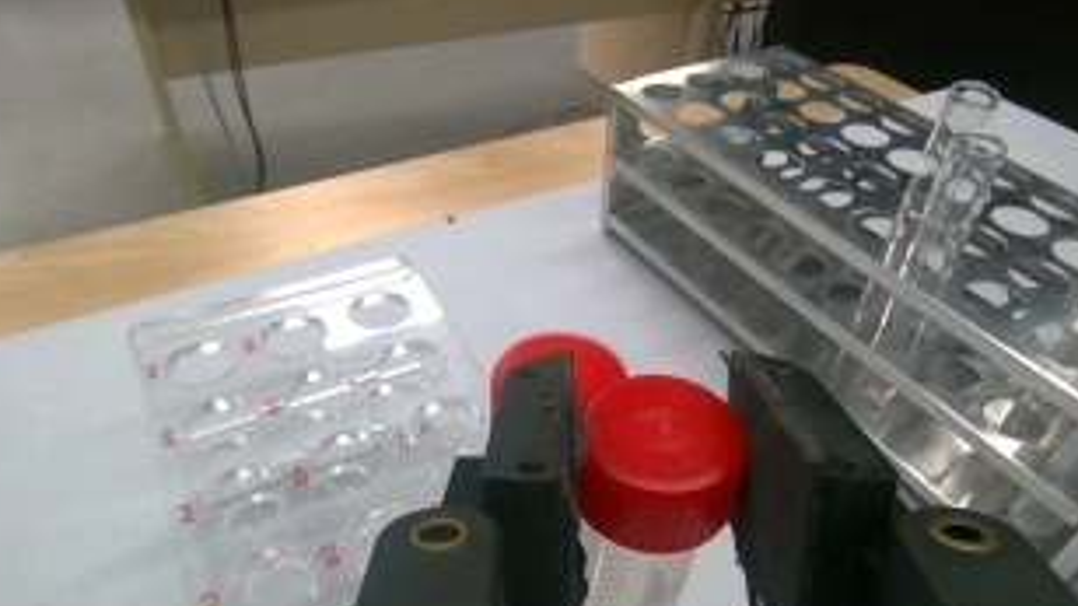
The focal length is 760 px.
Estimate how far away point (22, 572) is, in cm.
22.6
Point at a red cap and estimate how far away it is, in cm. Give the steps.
Location: (663, 432)
Edges: (588, 456), (741, 474)
Span in the image = √((741 - 588)² + (474 - 456)²) = 154 px
True span ≈ 1.9 cm
Depth = focal length · true span / span in the image = 760 · 1.9 / 154 = 9.4 cm
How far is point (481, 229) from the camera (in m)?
0.370
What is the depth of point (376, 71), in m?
2.186
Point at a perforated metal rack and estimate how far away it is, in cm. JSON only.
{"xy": [761, 152], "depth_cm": 28.4}
